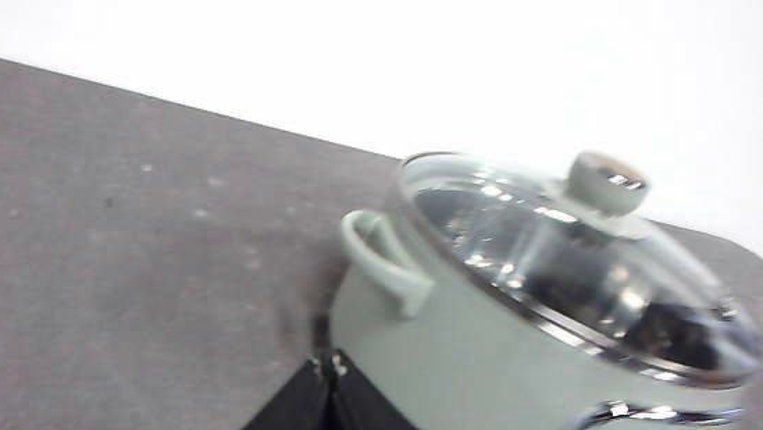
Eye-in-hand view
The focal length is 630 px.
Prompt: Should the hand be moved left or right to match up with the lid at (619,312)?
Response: right

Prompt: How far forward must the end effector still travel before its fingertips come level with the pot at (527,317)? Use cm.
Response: 15.9

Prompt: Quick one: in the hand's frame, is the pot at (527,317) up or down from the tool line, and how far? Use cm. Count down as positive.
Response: 6.9

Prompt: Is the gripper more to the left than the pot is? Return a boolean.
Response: True

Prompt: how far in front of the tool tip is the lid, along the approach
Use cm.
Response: 30.2

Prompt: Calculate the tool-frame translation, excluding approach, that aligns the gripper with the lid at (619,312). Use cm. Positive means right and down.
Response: 21.2, 13.8

